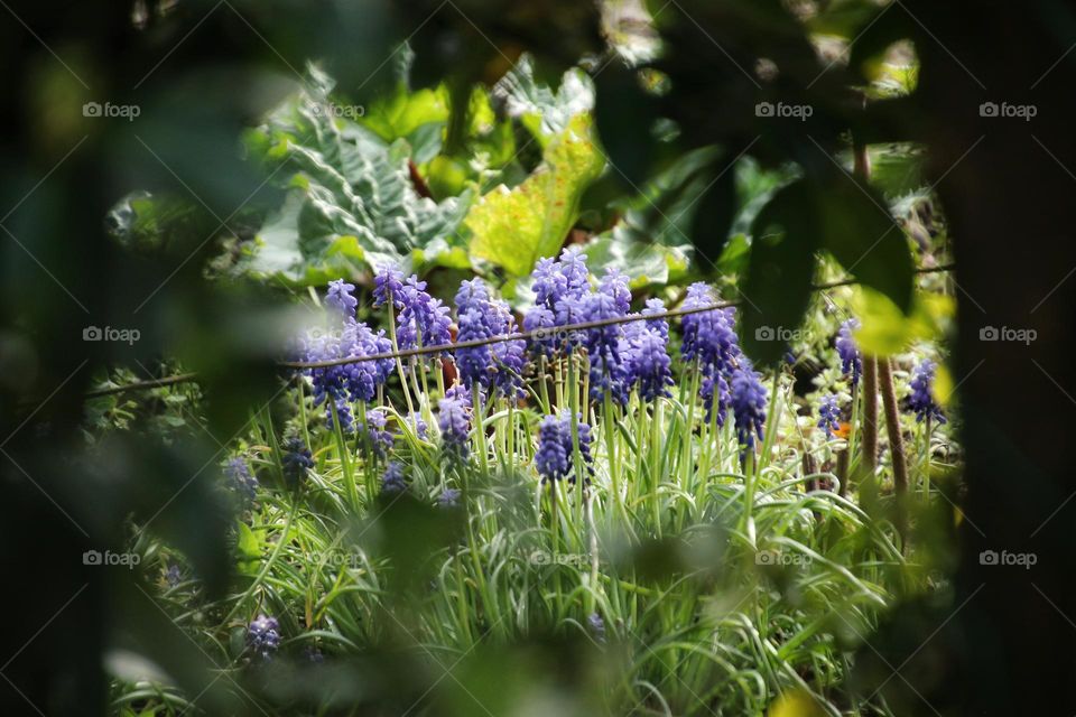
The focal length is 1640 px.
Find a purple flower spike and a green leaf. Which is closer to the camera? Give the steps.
Purple flower spike: pixel (488, 355), depth ≈ 77.1 cm
Green leaf: pixel (350, 192), depth ≈ 127.2 cm
Compare the depths: 77.1 < 127.2
Closer to the camera: purple flower spike
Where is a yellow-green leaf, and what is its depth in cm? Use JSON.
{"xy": [537, 203], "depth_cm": 111.5}
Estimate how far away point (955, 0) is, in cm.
39.2
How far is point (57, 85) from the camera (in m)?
0.362
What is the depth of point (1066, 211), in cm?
39.7
